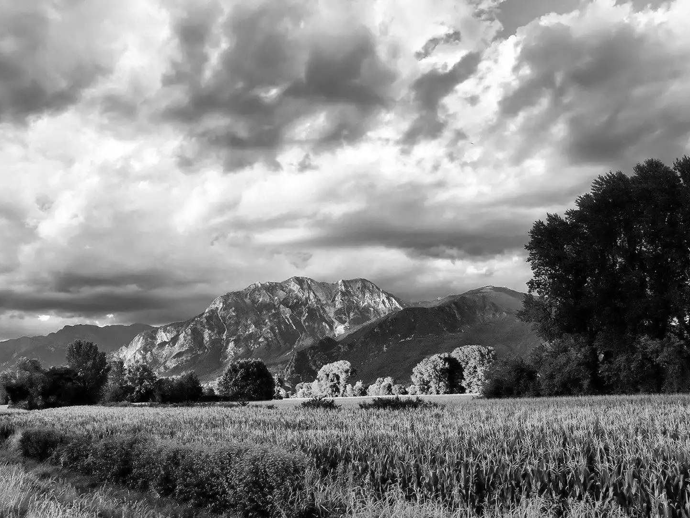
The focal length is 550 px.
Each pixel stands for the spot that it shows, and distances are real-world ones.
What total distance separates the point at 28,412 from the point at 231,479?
53.3 metres

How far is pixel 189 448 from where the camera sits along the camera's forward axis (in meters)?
17.6

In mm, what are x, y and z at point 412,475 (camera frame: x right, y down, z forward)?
(1493, 4808, 12225)

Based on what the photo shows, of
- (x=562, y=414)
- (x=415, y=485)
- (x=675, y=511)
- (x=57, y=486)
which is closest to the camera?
(x=675, y=511)

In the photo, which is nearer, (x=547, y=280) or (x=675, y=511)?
(x=675, y=511)

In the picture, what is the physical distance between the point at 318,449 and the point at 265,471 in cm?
177

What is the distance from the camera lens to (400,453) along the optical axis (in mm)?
13274

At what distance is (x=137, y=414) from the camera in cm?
4155

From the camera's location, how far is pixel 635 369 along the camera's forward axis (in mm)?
43047

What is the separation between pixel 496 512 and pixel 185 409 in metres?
44.6

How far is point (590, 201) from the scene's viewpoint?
48.2 meters

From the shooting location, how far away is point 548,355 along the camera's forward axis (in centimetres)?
5058

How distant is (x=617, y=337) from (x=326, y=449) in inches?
1509

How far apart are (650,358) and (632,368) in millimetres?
1864

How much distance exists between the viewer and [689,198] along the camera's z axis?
4388cm

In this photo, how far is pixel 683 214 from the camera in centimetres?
4414

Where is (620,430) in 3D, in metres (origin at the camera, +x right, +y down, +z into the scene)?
(7.99, 4.98, 16.27)

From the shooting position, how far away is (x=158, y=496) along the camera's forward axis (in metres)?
18.0

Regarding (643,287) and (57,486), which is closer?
(57,486)

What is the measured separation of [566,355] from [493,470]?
39.8m

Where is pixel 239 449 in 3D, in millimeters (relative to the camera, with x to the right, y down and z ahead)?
(-2990, 5382, 15367)

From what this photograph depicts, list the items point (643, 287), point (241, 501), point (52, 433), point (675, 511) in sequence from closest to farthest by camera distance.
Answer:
point (675, 511) < point (241, 501) < point (52, 433) < point (643, 287)

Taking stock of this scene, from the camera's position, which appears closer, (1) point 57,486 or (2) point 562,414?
(1) point 57,486
